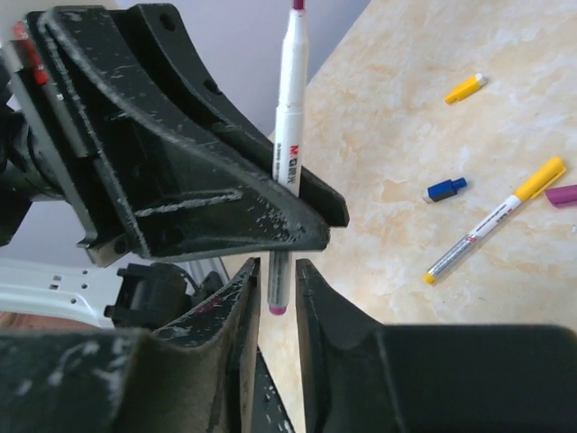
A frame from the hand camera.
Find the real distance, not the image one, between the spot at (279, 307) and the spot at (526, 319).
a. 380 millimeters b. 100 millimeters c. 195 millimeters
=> c.
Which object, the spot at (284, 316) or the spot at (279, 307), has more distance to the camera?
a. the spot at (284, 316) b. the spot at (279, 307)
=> a.
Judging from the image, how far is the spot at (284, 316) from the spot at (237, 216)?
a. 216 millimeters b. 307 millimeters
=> b.
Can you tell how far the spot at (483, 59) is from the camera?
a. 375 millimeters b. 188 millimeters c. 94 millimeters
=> a.
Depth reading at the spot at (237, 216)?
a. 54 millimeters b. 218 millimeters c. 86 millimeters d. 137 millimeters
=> d.
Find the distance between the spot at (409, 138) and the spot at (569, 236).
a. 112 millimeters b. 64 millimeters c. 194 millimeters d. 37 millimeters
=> c.
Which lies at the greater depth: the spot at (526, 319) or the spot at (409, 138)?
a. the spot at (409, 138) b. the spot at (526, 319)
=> a.
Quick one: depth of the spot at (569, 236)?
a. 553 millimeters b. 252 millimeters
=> b.
